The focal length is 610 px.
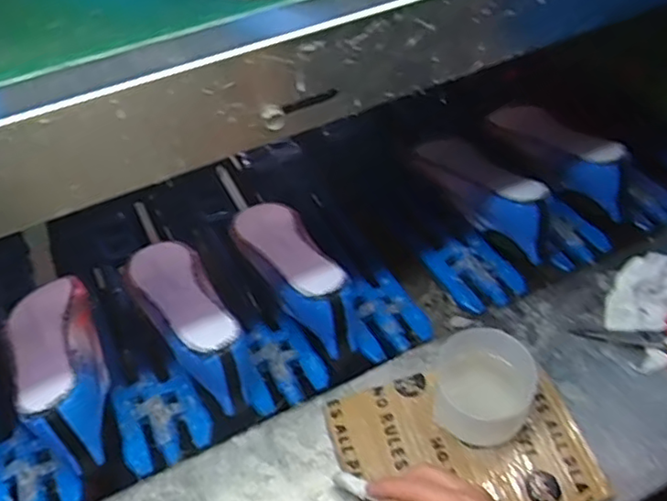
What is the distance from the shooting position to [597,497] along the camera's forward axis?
57.0 centimetres

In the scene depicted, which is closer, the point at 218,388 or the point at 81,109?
the point at 81,109

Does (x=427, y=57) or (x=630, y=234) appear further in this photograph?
(x=630, y=234)

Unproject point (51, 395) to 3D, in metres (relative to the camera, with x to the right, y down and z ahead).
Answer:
(-0.273, 0.140, 0.593)

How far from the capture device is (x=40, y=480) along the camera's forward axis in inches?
25.07

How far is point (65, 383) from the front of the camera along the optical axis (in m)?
0.60

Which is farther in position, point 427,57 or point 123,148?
point 427,57

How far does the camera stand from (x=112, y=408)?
2.264 ft

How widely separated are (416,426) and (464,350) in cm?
9.2

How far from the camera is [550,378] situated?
0.64 metres

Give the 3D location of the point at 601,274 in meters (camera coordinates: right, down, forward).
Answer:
(0.329, 0.029, 0.753)

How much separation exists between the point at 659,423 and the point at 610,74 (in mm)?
477

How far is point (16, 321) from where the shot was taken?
0.72 meters

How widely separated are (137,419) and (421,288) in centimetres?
43.7

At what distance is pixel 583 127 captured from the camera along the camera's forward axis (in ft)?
3.31

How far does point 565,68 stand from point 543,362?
18.24 inches

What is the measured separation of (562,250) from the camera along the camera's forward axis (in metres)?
0.83

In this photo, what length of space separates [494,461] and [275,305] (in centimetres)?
30.1

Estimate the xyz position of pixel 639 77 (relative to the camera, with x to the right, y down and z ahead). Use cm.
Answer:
(40.3, -22.8, 81.0)

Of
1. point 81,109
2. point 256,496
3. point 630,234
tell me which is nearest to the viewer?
point 81,109

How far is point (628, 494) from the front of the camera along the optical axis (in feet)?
1.95

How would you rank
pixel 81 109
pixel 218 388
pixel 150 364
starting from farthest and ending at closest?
pixel 150 364 → pixel 218 388 → pixel 81 109

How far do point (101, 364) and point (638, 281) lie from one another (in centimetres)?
62.2
